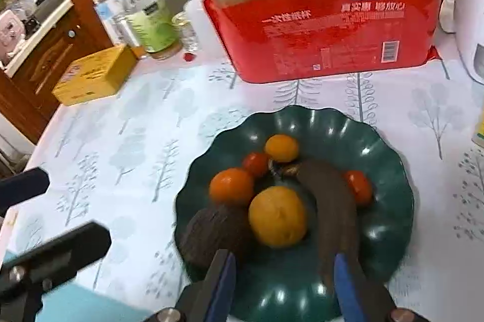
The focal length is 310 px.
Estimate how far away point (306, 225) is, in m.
0.272
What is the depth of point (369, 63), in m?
0.382
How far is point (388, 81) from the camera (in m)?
0.384
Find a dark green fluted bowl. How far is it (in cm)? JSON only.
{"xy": [388, 194], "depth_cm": 28.8}
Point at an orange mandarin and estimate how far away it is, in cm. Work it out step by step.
Pixel: (231, 186)
Endpoints: (208, 186), (254, 186)
Size in pixels = 254 - 208 = 46 px
Actual size ~ 4.7 cm
Distance = focal length * actual size / size in pixels = 310 * 4.7 / 46 = 31.7 cm
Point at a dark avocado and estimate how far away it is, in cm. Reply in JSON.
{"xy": [212, 231], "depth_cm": 25.8}
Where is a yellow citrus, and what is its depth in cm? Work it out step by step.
Pixel: (277, 215)
Endpoints: (267, 188), (289, 247)
Size in pixels = sqrt((289 - 267)**2 + (247 - 188)**2) = 63 px
Actual size ~ 5.7 cm
Distance = focal length * actual size / size in pixels = 310 * 5.7 / 63 = 28.0 cm
